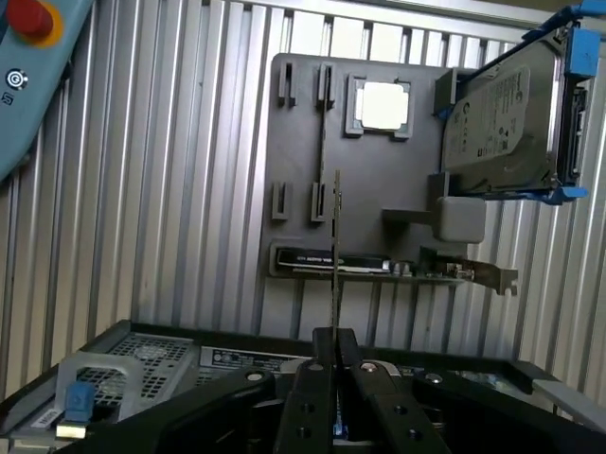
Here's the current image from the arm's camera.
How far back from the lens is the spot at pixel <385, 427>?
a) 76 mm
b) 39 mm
a) 76 mm
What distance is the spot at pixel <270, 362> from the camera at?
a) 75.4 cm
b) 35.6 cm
b) 35.6 cm
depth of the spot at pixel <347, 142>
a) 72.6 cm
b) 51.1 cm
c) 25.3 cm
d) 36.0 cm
d) 36.0 cm
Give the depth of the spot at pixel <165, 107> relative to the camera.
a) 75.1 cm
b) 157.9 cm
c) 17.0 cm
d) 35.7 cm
d) 35.7 cm
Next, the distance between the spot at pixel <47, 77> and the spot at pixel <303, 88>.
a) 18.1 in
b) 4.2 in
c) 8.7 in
c) 8.7 in
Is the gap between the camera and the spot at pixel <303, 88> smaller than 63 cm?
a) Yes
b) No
a) Yes
